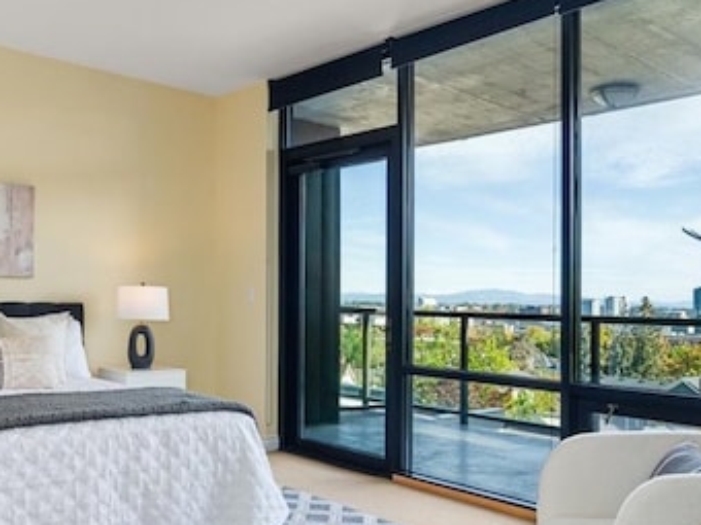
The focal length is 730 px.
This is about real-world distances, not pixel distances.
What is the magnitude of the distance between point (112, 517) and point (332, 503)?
144 centimetres

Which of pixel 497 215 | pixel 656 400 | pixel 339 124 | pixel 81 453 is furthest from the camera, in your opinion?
pixel 339 124

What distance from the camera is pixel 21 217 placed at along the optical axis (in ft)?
15.4

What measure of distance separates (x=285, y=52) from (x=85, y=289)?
2166mm

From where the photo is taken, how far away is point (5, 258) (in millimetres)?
4583

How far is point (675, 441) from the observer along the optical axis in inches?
98.3

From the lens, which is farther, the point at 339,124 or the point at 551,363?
the point at 339,124

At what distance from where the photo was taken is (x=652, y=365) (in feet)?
12.0

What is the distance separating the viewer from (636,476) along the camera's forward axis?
2.47 meters

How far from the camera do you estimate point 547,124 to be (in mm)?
4126

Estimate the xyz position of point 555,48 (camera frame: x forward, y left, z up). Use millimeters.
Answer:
(4119, -1069, 1133)

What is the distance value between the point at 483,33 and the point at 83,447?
10.2 ft

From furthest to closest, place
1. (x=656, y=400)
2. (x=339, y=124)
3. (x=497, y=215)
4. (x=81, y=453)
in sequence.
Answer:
1. (x=339, y=124)
2. (x=497, y=215)
3. (x=656, y=400)
4. (x=81, y=453)

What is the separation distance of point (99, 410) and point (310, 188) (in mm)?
2890

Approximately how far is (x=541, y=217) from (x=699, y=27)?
3.65 feet

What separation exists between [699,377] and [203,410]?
225 cm

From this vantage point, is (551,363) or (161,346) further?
(161,346)

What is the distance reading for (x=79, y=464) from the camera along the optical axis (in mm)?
2800

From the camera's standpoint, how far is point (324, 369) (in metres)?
5.36

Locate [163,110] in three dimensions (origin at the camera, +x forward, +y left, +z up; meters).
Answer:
(5.63, 1.47, 1.19)

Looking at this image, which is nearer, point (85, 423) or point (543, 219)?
point (85, 423)

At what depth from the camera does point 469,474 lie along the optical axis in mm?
4381

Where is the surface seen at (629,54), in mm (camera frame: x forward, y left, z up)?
(3882, -1360, 1023)
